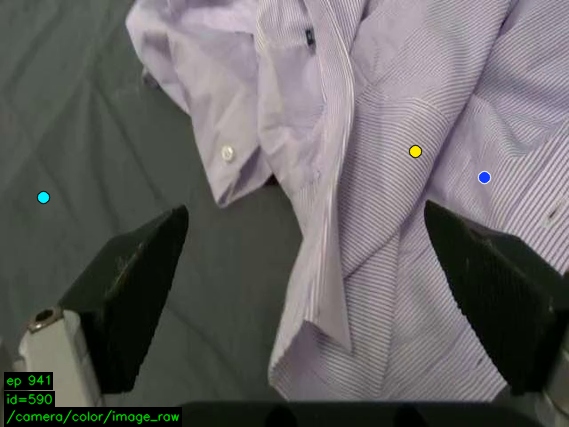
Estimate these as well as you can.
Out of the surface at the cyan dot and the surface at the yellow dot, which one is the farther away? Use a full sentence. In this photo, of the surface at the cyan dot and the surface at the yellow dot, the more distant one is the surface at the cyan dot.
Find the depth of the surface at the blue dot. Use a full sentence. The camera is separated from the surface at the blue dot by 18 centimetres.
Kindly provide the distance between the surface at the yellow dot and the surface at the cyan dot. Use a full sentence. The vector from the surface at the yellow dot to the surface at the cyan dot has a length of 35 centimetres.
